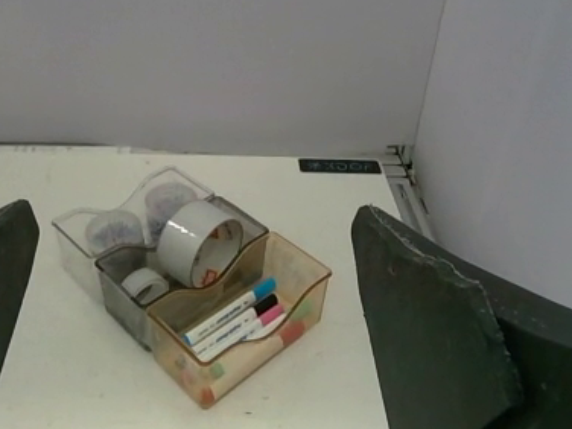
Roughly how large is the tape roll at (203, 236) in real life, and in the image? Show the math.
True size ≈ 8.0 cm
Edge pixels: (172, 276), (223, 211)
Apparent size = √((223 − 172)² + (276 − 211)²) = 83 px
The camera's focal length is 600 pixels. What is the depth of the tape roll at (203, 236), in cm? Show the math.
Depth = focal length × true size ÷ apparent size = 600 × 8.0 ÷ 83 = 57.8 cm
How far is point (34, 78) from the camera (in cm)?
82.7
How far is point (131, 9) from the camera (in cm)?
77.1
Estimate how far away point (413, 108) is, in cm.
83.9
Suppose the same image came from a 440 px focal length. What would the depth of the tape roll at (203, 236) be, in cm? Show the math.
Depth = focal length × true size ÷ apparent size = 440 × 8.0 ÷ 83 = 42.4 cm
